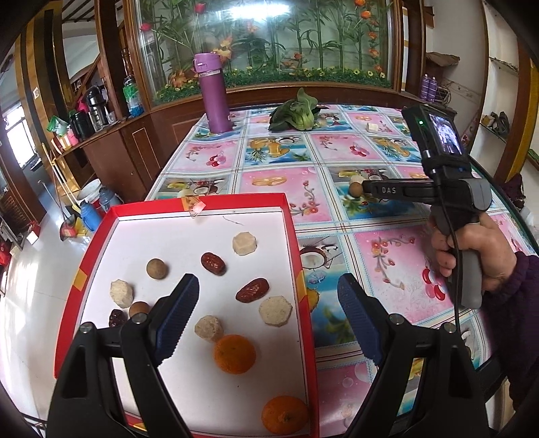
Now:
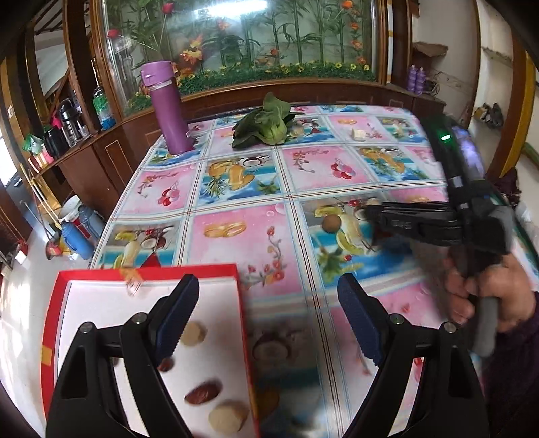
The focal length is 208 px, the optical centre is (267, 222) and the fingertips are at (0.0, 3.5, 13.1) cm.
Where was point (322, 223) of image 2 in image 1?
[344, 181]
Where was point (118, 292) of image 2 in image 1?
[174, 221]
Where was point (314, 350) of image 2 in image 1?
[345, 259]
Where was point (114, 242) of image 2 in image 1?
[167, 189]
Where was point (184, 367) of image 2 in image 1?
[237, 271]
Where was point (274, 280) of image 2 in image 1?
[310, 213]
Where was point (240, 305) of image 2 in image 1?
[287, 224]
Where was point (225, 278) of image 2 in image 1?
[274, 208]
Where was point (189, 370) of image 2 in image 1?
[242, 272]
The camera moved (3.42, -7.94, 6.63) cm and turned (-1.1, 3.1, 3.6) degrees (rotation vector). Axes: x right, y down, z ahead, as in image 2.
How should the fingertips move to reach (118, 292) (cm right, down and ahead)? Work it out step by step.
Match in image 1: (174, 221)
Lens distortion: too large to triangulate
Depth by eye: about 18.7 cm
Right of the camera: about -17.5 cm
Down from the camera: about 8.3 cm
Offset = (right, down, depth) - fingertips = (-17.5, 8.3, 18.7) - (0.0, 3.5, 13.1) = (-17.5, 4.8, 5.6) cm
If I closed now, would that point be between the fingertips? no
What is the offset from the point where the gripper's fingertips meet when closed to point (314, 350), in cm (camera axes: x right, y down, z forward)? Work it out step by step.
Match in image 1: (345, 259)
Lens distortion: too large to triangulate
Depth by eye: about 15.1 cm
Right of the camera: about 4.1 cm
Down from the camera: about 11.1 cm
Offset = (right, down, depth) - fingertips = (4.1, 11.1, 15.1) - (0.0, 3.5, 13.1) = (4.1, 7.6, 2.0) cm
If I closed now, would that point be between the fingertips? no
